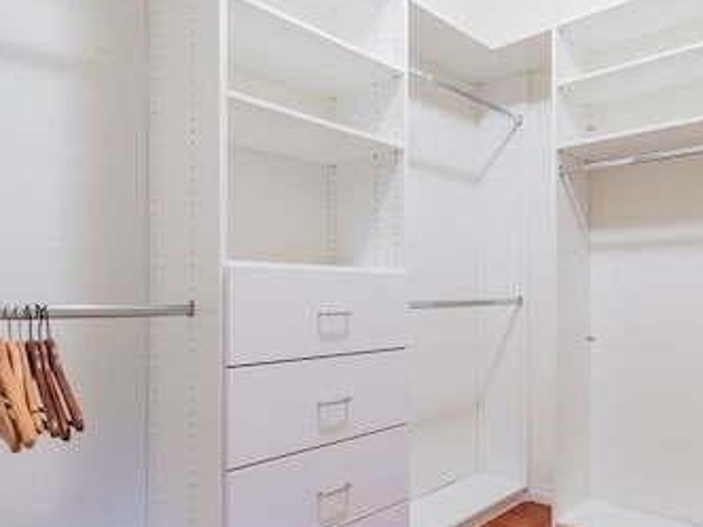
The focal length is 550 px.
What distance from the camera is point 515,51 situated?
2416mm

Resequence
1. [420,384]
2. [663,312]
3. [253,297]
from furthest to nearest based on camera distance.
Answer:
1. [420,384]
2. [663,312]
3. [253,297]

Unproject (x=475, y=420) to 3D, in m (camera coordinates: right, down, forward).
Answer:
(0.63, 0.78, 2.61)

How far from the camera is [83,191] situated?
165 cm

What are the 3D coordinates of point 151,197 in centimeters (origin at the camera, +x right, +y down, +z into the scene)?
(-53, -18, 171)

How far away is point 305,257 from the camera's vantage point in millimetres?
2045

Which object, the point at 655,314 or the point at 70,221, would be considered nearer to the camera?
the point at 70,221

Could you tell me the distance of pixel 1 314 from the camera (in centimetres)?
130

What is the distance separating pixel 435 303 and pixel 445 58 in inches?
46.4

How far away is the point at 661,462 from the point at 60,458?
2.04m

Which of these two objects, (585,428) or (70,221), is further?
(585,428)

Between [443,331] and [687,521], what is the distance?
4.22 feet

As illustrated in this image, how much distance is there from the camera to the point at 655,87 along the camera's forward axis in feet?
6.62

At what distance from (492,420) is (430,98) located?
1.57 m

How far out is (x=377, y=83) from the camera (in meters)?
1.93

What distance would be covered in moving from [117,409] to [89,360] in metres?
0.15

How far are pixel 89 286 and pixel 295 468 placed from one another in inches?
28.8

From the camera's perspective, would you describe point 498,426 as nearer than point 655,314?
No

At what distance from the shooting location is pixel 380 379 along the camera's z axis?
1716mm

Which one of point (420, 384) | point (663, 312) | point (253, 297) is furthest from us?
point (420, 384)

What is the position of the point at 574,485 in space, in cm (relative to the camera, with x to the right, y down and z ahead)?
(95, 94, 210)

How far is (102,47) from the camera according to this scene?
1.70 m

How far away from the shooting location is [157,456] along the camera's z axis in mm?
1640
